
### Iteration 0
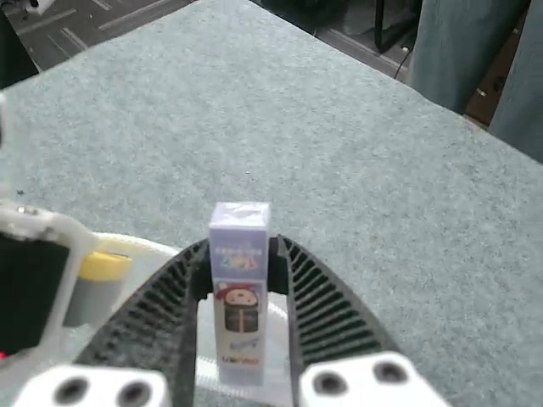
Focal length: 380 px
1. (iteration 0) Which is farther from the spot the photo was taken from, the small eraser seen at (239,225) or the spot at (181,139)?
spot at (181,139)

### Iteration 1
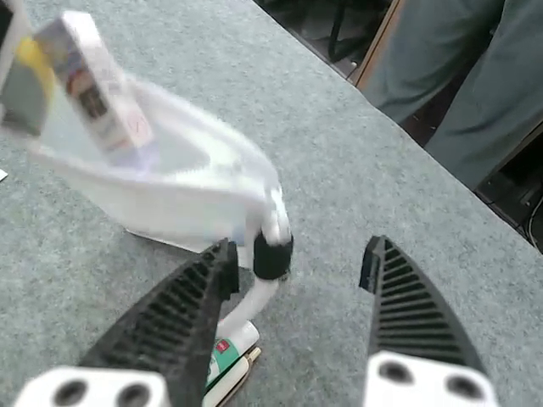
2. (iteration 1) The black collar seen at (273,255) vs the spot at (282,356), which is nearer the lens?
black collar seen at (273,255)
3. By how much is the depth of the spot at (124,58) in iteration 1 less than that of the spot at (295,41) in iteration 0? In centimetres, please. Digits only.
10.7
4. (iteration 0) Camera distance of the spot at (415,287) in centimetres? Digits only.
34.0
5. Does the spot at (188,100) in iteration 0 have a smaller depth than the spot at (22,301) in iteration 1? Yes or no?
No
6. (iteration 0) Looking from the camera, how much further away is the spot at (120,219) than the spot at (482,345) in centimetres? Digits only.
8.3
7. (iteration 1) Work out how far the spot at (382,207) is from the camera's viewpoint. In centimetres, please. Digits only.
40.9
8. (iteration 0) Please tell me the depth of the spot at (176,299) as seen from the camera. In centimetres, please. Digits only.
10.6
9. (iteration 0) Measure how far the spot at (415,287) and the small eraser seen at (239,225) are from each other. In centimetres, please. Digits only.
27.1
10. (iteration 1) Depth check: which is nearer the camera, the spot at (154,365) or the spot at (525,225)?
spot at (154,365)
